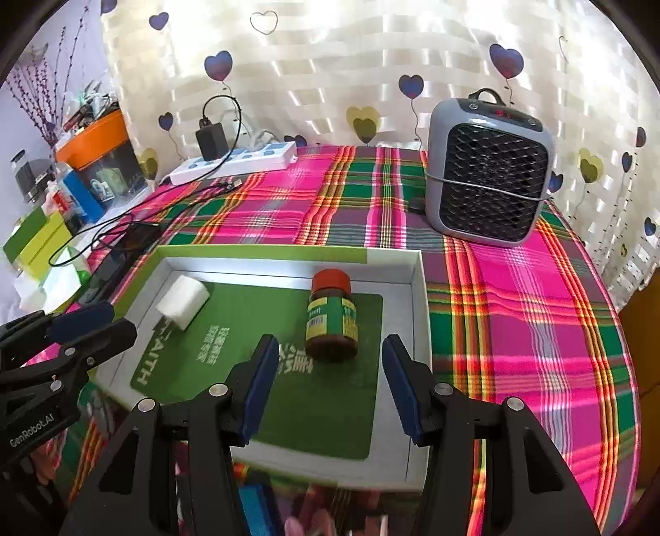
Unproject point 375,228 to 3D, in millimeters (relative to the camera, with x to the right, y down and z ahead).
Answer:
(45, -46, 240)

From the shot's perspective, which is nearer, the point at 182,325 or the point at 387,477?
the point at 387,477

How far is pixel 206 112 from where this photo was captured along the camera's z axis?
0.41 m

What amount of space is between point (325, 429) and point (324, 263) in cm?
11.5

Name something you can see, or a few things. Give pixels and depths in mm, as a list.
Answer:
- grey fan heater (487, 173): 162 mm
- adapter (182, 302): 176 mm
- bottle (332, 316): 142 mm

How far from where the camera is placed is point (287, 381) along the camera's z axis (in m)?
0.15

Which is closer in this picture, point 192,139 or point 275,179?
point 275,179

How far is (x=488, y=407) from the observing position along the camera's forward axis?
6.6cm

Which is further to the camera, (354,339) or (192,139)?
(192,139)

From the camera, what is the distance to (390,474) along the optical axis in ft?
0.34

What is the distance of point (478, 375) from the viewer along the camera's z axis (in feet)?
0.44

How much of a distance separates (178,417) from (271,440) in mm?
78

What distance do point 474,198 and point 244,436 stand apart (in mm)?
222

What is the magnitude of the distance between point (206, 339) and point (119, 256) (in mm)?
221

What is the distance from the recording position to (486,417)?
62mm

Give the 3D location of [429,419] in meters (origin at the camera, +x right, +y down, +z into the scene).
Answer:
(0.032, 0.045, 0.066)

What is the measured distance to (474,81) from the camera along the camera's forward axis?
0.27m

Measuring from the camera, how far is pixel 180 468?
10.3cm
